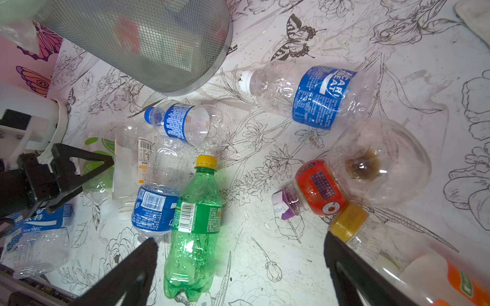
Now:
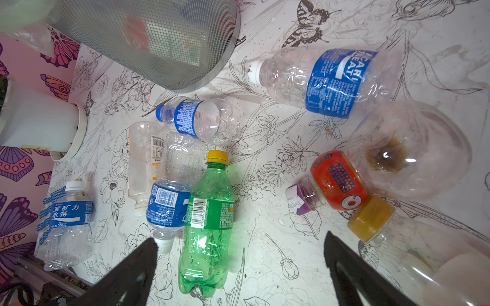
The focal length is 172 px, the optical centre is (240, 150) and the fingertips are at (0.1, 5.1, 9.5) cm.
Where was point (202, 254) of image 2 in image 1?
[189, 258]
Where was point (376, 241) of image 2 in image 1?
[352, 243]
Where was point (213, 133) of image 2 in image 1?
[203, 138]
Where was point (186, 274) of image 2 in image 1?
[171, 278]
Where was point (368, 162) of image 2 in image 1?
[346, 171]
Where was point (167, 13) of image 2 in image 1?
[161, 19]
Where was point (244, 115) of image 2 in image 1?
[234, 122]
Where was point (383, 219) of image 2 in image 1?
[359, 224]
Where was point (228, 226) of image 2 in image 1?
[215, 230]
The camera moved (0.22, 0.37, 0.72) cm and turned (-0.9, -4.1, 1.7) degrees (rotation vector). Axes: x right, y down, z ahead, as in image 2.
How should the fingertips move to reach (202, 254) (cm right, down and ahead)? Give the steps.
In image 1: (189, 258)
Lens distortion: small
With the camera's turn undone = (189, 258) rotated by (0.9, 4.1, -1.7) degrees = (206, 254)
Parallax in x = 206 - 202 = 4 px, too small to triangulate
Depth by eye ≈ 19.7 cm
Right of the camera ≈ -4.3 cm
Down from the camera ≈ 11.1 cm
Offset = (right, down, depth) - fingertips = (-4.3, 11.1, 19.7) - (0.1, 5.1, 9.5) = (-4.4, 6.0, 10.2) cm
Between the fingers? no
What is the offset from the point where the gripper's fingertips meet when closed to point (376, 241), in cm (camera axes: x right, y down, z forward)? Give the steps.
In image 1: (352, 243)
Lens distortion: small
With the camera's turn undone = (352, 243) rotated by (0.9, 4.1, -1.7) degrees = (372, 241)
Parallax in x = 372 - 376 = -4 px, too small to triangulate
Depth by eye ≈ 16.3 cm
Right of the camera ≈ 12.9 cm
Down from the camera ≈ 8.1 cm
Offset = (right, down, depth) - fingertips = (12.9, 8.1, 16.3) - (0.1, 5.1, 9.5) = (12.8, 3.0, 6.8) cm
Between the fingers? no
